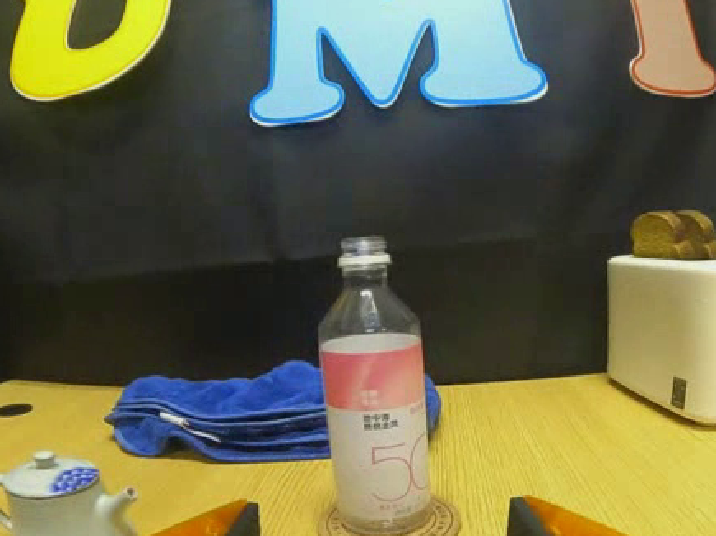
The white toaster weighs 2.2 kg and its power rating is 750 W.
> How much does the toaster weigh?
2.2 kg
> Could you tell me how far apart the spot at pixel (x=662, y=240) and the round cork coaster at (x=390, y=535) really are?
37.4 cm
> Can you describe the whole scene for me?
A light wooden table holds a clear bottle on a round coaster, with a folded blue cloth behind it, a small white teapot at the left and a white toaster with bread in it at the right. Behind the table is a black backdrop with big colourful letters along the top. The orange and black tips of a gripper poke in at the bottom edge.
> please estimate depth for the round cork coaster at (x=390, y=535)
27.1 cm
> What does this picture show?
An uncapped clear plastic bottle with a pink and white label stands on a round coaster on a wooden table, with a blue cloth, a small teapot and a white toaster around it.
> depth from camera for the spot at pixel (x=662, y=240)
43.4 cm
